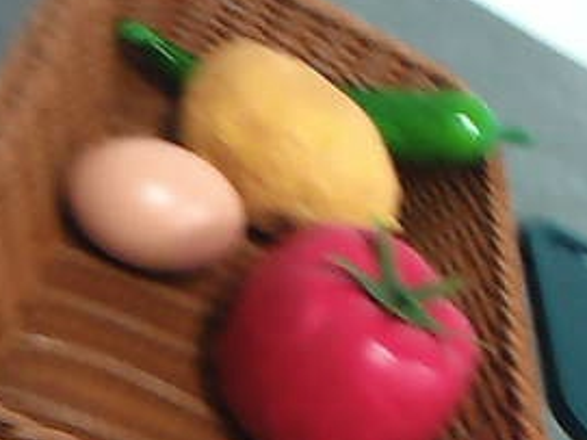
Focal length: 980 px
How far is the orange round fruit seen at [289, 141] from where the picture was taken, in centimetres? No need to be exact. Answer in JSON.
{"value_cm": 36}
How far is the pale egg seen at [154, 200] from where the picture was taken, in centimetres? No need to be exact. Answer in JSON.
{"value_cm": 33}
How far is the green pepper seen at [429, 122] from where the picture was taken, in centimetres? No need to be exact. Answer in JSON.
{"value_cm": 42}
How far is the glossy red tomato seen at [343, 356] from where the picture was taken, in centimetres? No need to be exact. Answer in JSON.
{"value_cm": 27}
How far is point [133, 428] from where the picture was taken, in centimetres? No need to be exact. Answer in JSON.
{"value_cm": 30}
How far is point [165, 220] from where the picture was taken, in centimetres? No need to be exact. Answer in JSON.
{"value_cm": 33}
